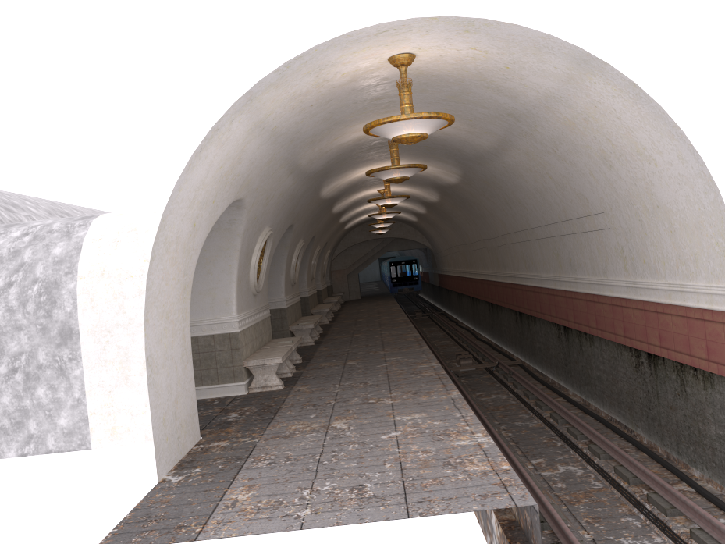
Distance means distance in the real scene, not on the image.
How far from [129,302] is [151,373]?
1.82 m

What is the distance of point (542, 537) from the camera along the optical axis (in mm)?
6732

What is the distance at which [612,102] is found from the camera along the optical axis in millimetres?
7013

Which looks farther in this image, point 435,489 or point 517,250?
point 517,250

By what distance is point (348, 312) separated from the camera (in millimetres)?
27385

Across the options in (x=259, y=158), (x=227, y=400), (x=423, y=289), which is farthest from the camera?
(x=423, y=289)

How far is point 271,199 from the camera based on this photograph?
11.2 meters

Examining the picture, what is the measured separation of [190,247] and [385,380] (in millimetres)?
4192

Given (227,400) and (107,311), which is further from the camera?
(227,400)

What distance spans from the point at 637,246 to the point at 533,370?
7.66 m

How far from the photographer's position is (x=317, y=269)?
2872cm

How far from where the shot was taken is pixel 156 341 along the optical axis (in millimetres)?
6753

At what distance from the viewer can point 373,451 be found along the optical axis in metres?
6.68

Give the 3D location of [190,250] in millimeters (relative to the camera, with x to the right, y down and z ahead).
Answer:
(-1915, -235, 7756)

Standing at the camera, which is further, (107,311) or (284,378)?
(284,378)

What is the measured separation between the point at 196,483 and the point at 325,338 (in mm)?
11889

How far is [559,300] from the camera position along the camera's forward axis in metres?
12.9

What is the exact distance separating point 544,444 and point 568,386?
10.7 feet

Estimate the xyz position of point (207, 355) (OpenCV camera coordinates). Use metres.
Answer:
(-2.39, 1.29, 10.76)

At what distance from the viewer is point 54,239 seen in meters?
8.55

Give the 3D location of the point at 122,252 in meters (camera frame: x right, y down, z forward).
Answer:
(-2.86, -0.23, 8.30)

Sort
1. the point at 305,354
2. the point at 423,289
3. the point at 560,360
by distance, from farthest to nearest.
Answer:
the point at 423,289 > the point at 305,354 > the point at 560,360

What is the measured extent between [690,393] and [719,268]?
1917 millimetres
